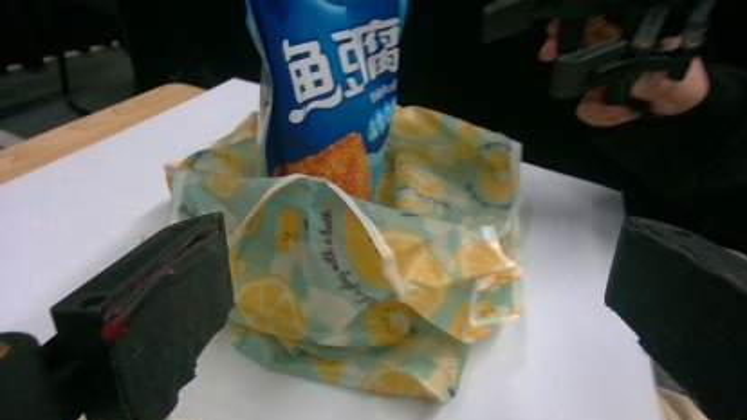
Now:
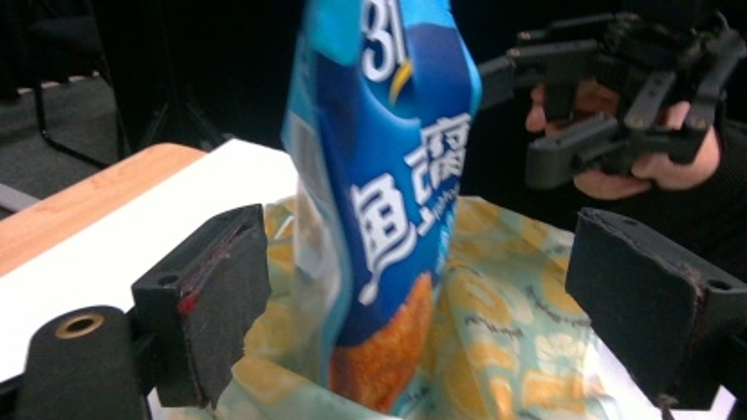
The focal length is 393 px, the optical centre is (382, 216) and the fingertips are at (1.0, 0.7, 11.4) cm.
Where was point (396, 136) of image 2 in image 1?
[323, 15]
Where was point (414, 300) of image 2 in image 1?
[345, 149]
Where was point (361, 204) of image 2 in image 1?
[292, 52]
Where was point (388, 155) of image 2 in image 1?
[316, 28]
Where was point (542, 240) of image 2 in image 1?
[474, 140]
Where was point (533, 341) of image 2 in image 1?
[460, 216]
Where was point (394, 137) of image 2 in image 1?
[321, 16]
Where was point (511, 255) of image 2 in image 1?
[458, 162]
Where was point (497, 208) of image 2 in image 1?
[439, 114]
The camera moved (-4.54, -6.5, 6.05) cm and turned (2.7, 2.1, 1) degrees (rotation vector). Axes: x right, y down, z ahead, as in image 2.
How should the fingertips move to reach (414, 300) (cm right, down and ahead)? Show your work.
In image 1: (345, 149)
Lens distortion: small
Without the rotation = (345, 149) rotated by (-2.7, -2.1, -1) degrees = (330, 168)
Parallax in y = 168 - 300 = -132 px
Pixels from centre = 168 - 216 = -48 px
Depth = (focal length * move down - pixels from centre * move ahead) / parallax = (393 * (-6.5) - (-48) * 6.05) / (-132) = (-2554.5 - (-290.4)) / (-132) = -2264.1 / (-132) = 17.2 cm
Right of the camera = (x - centre x) * depth / focal length = (414 - 382) * 17.2 / 393 = 1.4 cm
Down from the camera = (y - centre y) * depth / focal length = (300 - 216) * 17.2 / 393 = 3.7 cm
From the fingertips = (right, down, depth) - fingertips = (1.4, 3.7, 17.2) - (1.0, 0.7, 11.4) = (0.4, 3.0, 5.8) cm
Between the fingers? no
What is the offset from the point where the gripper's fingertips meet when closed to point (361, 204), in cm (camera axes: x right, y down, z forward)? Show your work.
In image 1: (292, 52)
Lens distortion: small
Without the rotation = (292, 52) rotated by (-2.7, -2.1, -1) degrees = (276, 74)
Parallax in y = 74 - 204 = -130 px
Pixels from centre = 74 - 216 = -142 px
Depth = (focal length * move down - pixels from centre * move ahead) / parallax = (393 * (-6.5) - (-142) * 6.05) / (-130) = (-2554.5 - (-859.1)) / (-130) = -1695.4 / (-130) = 13.0 cm
Right of the camera = (x - centre x) * depth / focal length = (361 - 382) * 13.0 / 393 = -0.7 cm
Down from the camera = (y - centre y) * depth / focal length = (204 - 216) * 13.0 / 393 = -0.4 cm
From the fingertips = (right, down, depth) - fingertips = (-0.7, -0.4, 13.0) - (1.0, 0.7, 11.4) = (-1.7, -1.1, 1.6) cm
Between the fingers? no
